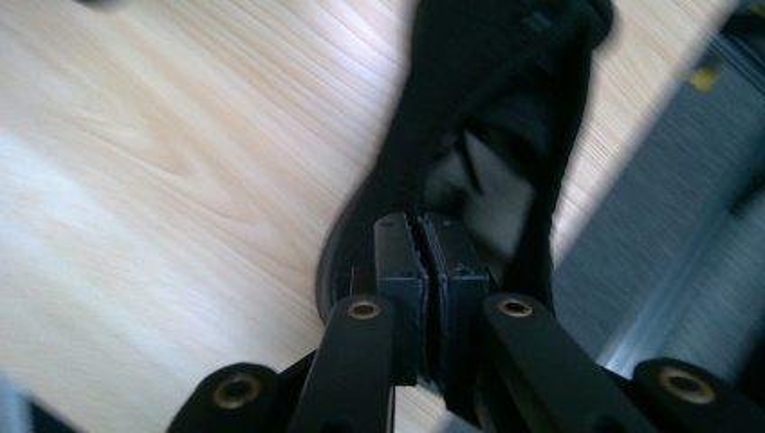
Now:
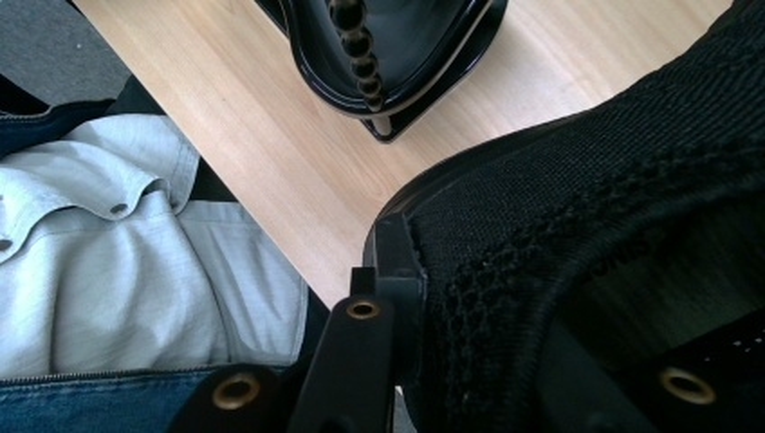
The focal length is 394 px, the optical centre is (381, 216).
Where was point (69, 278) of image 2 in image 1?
out of view
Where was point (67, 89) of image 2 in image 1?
out of view
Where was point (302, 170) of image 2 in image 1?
out of view
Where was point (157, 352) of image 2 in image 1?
out of view
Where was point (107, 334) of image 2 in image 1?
out of view
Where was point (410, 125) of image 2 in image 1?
out of view
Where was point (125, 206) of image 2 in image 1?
out of view
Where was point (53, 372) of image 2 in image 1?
out of view
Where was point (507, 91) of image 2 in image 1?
out of view
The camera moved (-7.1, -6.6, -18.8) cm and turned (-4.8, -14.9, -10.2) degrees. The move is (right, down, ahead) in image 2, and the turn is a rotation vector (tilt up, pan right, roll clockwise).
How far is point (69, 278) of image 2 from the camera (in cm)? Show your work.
In image 1: out of view, so can't triangulate
Depth: about 34.7 cm
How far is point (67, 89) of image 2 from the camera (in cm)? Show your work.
In image 1: out of view, so can't triangulate
Depth: about 107.3 cm
